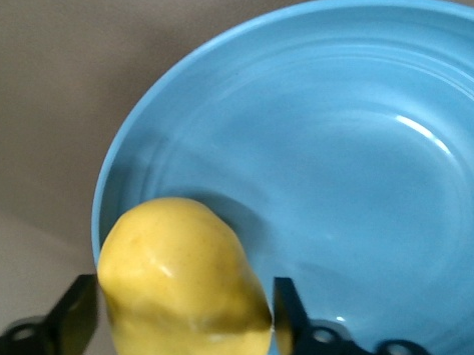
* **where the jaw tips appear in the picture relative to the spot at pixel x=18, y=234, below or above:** Below
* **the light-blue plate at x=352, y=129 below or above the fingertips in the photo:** Above
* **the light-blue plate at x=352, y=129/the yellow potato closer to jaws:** The yellow potato
